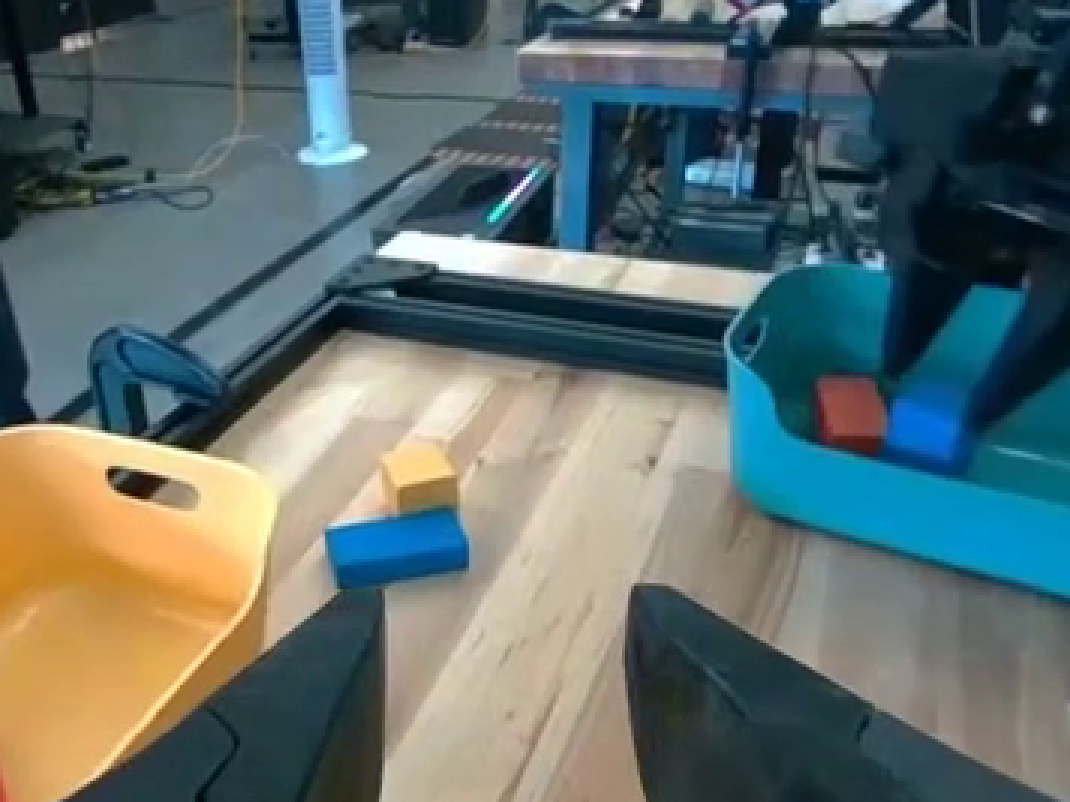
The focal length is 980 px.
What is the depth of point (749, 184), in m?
2.869
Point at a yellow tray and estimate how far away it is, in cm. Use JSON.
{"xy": [31, 605], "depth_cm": 41.1}
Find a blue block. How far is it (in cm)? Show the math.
Pixel: (398, 548)
Opposite edges: (331, 560), (464, 536)
Size in pixels = sqrt((464 - 331)^2 + (560 - 536)^2) = 135 px
True size: about 6.0 cm
Depth = focal length * true size / size in pixels = 980 * 6.0 / 135 = 43.6 cm
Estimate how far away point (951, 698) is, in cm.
35.9
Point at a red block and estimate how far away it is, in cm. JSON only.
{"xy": [852, 413], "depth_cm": 46.6}
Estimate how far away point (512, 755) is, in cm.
34.6
